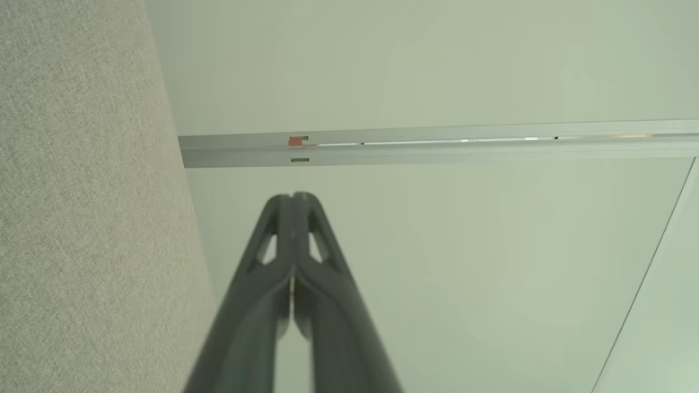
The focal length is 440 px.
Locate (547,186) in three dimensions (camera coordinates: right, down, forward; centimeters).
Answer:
(35.2, -2.0, 85.0)

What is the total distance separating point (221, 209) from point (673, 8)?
807 mm

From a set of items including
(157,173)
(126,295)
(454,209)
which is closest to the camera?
(126,295)

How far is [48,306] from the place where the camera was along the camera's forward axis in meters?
0.212

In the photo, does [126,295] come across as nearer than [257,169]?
Yes

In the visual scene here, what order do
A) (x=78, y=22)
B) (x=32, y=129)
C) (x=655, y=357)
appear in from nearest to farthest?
(x=32, y=129)
(x=78, y=22)
(x=655, y=357)

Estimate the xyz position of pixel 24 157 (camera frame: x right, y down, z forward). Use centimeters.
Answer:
(-16.0, -1.9, 19.3)

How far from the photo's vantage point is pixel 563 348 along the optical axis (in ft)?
3.566

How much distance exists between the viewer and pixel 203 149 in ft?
2.577

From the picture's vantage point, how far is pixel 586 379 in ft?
3.771

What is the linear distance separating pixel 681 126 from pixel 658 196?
5.43 inches

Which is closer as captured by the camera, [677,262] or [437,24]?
[437,24]

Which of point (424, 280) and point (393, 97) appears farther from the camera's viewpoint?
point (424, 280)

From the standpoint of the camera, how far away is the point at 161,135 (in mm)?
391

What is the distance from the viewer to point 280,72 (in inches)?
28.14

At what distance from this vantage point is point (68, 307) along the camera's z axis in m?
0.231

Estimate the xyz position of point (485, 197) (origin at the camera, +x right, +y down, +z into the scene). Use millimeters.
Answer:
(248, 1, 858)

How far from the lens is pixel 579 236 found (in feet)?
2.991

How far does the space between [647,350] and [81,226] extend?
4.043 ft

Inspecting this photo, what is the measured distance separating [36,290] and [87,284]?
48 mm

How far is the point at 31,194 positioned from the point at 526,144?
2.504 feet

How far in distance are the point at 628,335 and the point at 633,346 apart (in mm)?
44

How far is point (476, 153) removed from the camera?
81.0 cm
